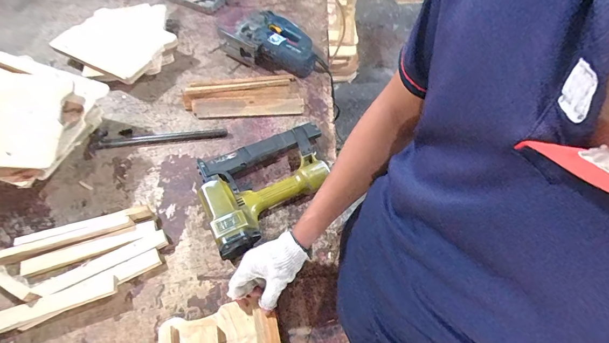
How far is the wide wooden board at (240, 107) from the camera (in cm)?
79.8
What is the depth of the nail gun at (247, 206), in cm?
65.8
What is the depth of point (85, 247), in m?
0.602
